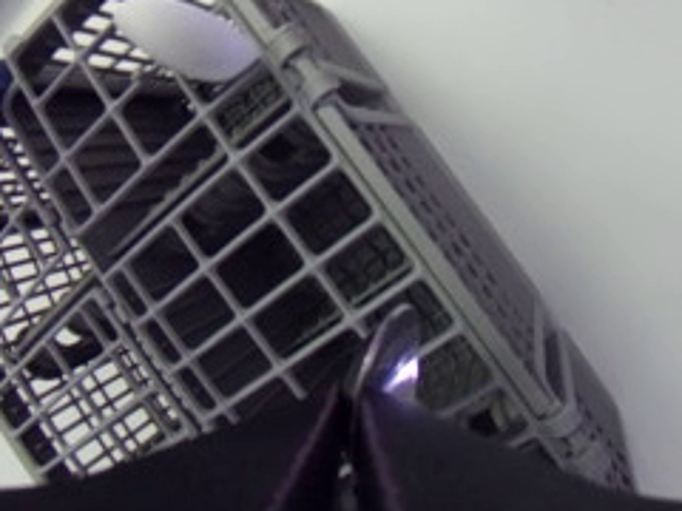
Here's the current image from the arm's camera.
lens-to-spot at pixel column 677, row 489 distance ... 239mm
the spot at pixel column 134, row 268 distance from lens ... 152mm
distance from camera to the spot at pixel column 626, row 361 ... 237mm
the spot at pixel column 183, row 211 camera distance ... 150mm
